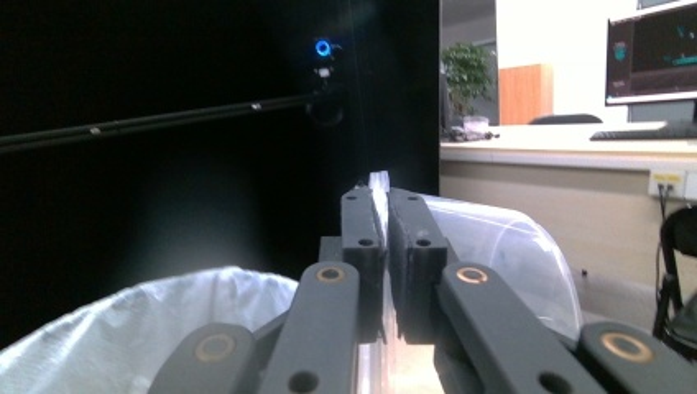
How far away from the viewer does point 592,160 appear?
123.9 centimetres

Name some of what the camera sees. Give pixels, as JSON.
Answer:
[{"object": "cup", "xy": [502, 247]}]
